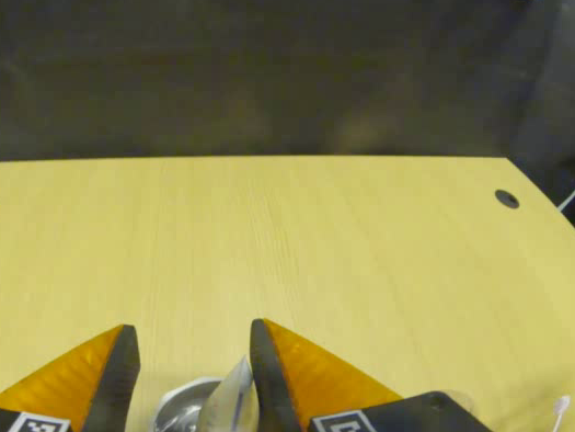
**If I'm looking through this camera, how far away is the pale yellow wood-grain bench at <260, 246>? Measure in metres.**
The pale yellow wood-grain bench at <260, 246> sits about 0.381 metres away.

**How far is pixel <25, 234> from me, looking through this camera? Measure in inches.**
Roughly 12.6 inches from the viewpoint.

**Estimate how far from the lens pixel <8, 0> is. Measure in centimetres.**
That's 26.6 centimetres.

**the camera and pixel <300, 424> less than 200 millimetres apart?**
yes

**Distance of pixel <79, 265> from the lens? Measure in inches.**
It's roughly 12.1 inches from the lens.

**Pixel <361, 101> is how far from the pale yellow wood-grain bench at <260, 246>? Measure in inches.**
~12.0 inches

